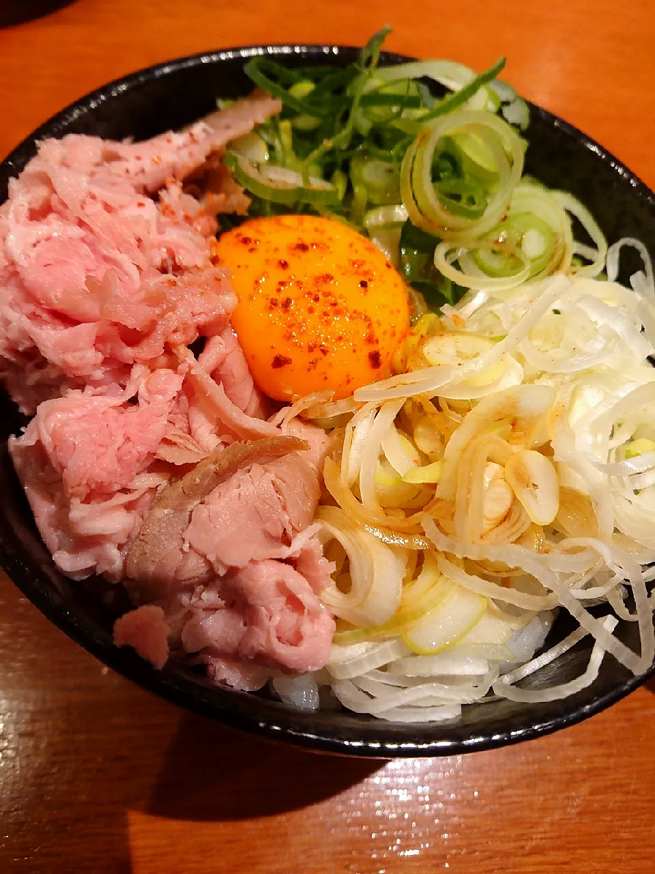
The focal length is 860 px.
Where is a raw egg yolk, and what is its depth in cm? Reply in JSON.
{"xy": [312, 304], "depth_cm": 16.7}
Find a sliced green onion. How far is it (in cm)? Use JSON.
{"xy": [280, 183], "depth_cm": 18.3}
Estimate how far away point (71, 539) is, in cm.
14.2
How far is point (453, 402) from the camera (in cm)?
16.1
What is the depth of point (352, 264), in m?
0.173
